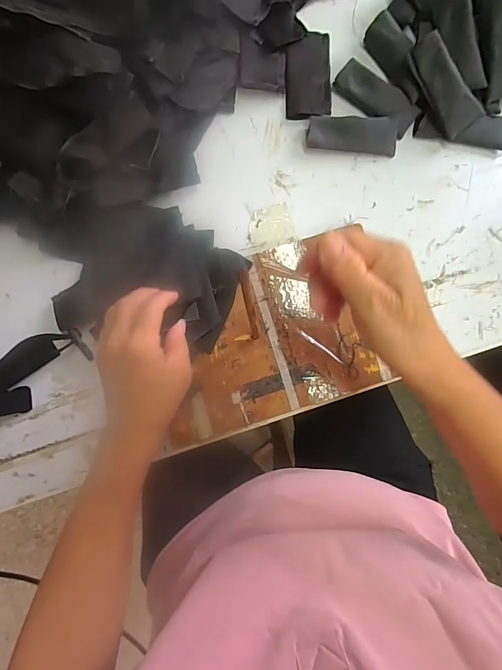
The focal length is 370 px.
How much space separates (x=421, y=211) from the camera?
0.434 meters

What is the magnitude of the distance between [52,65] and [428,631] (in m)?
0.499

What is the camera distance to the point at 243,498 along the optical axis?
0.408m

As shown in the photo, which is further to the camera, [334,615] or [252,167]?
[252,167]

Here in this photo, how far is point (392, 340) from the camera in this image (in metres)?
0.227

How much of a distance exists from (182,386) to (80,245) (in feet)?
0.715

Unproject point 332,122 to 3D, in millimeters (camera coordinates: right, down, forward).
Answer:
(94, -245, 428)

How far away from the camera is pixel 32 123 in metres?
0.347

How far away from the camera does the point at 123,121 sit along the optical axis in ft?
1.180

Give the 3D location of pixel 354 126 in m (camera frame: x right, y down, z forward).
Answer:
(0.120, -0.240, 0.428)

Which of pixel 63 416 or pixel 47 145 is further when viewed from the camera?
pixel 63 416

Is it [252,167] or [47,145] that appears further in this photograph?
[252,167]

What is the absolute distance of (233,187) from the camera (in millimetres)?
435

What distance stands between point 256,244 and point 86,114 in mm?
207

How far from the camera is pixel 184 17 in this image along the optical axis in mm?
373

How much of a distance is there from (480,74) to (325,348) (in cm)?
34.7

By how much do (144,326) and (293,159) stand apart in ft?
0.944

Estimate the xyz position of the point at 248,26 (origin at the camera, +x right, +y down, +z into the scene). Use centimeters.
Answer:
(-0.3, -37.0, 44.6)

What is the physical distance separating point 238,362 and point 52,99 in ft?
0.983

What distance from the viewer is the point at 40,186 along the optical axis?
37.7 cm

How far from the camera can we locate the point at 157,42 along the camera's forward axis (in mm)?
371

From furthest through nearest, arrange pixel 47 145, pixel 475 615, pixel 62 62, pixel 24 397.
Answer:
pixel 24 397 → pixel 47 145 → pixel 62 62 → pixel 475 615

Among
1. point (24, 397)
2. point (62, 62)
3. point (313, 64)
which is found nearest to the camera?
point (62, 62)
